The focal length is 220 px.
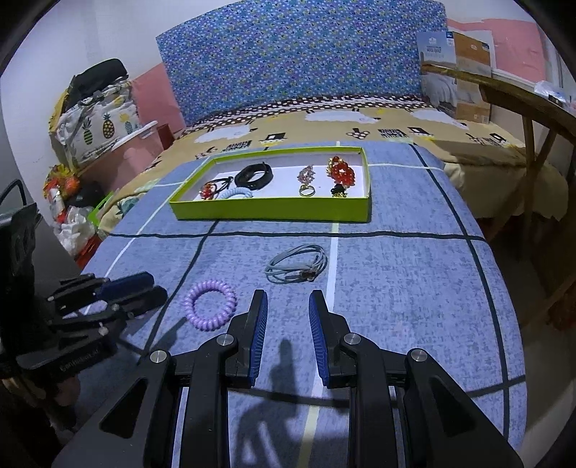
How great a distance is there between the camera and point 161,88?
1.127 m

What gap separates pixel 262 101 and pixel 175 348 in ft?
4.837

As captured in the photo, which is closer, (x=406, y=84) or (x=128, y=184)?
(x=128, y=184)

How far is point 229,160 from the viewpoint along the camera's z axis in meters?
0.391

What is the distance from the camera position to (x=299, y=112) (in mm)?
1019

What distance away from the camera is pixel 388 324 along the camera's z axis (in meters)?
0.150

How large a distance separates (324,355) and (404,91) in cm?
159.7

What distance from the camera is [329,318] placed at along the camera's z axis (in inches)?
3.71

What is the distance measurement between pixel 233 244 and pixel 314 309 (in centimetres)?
16.3

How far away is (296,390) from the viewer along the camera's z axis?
0.415 ft

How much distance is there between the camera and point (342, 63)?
0.995 metres

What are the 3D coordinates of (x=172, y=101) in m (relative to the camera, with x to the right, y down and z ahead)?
(-0.821, -1.015, 1.209)

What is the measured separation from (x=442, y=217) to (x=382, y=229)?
0.085 m

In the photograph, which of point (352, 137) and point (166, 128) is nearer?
point (352, 137)

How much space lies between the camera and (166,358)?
0.201 ft

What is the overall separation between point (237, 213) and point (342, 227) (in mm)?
130

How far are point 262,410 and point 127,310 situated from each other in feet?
0.396

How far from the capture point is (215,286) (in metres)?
0.203

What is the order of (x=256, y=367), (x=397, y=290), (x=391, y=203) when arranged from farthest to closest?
(x=391, y=203), (x=397, y=290), (x=256, y=367)

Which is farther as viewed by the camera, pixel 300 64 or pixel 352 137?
pixel 300 64

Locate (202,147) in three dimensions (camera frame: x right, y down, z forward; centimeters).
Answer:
(-35.5, -39.7, 83.0)

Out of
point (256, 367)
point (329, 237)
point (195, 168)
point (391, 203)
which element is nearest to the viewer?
point (256, 367)

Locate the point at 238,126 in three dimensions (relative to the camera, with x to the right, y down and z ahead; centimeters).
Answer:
(-24.2, -57.3, 98.3)
